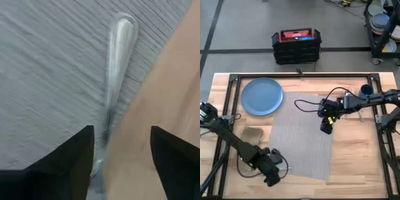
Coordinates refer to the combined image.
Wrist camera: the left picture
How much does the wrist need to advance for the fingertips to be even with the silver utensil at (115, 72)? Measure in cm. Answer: about 3.7cm
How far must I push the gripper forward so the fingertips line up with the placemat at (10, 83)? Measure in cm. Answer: about 1.5cm
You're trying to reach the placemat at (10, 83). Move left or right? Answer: left
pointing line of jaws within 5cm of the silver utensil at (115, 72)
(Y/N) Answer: Y
